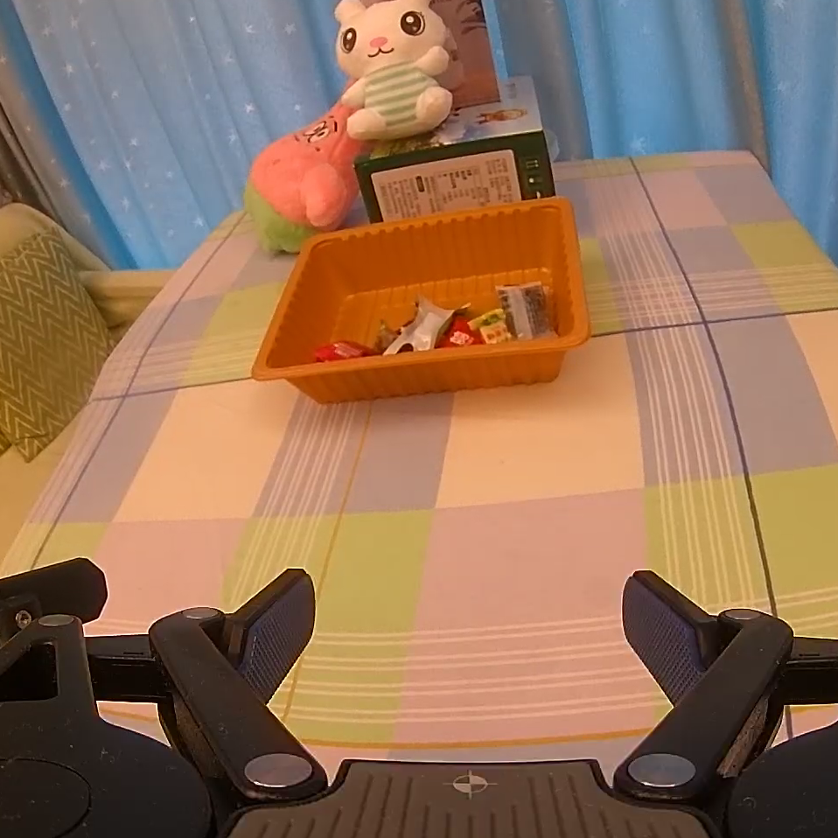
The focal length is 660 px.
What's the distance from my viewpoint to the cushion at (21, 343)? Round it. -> The camera is separated from the cushion at (21, 343) by 1.16 m.
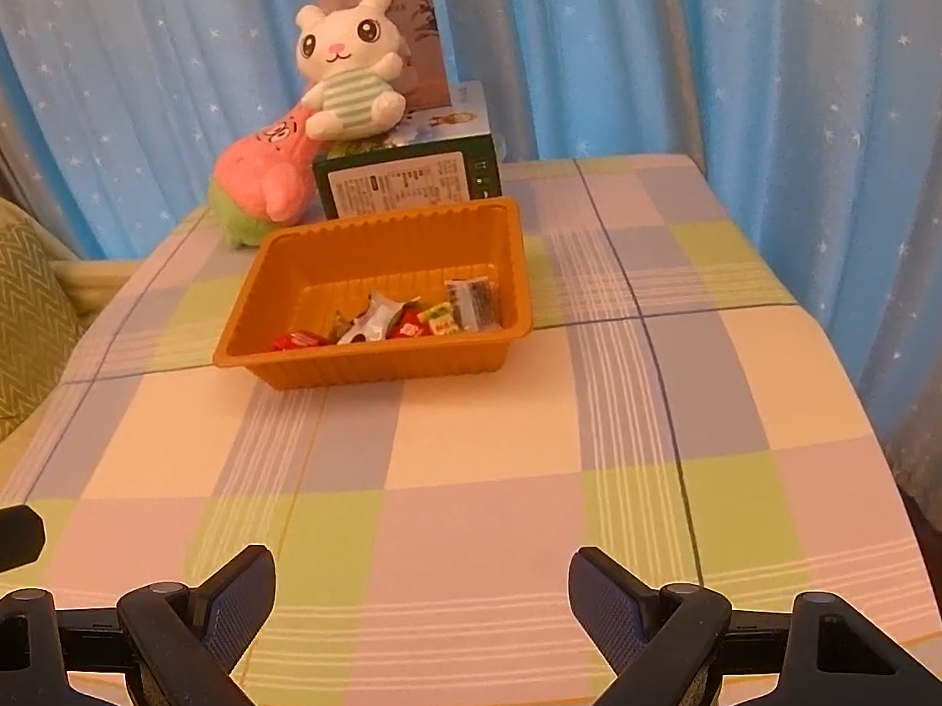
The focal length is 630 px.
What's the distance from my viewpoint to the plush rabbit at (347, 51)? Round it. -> The camera is separated from the plush rabbit at (347, 51) by 0.61 m.
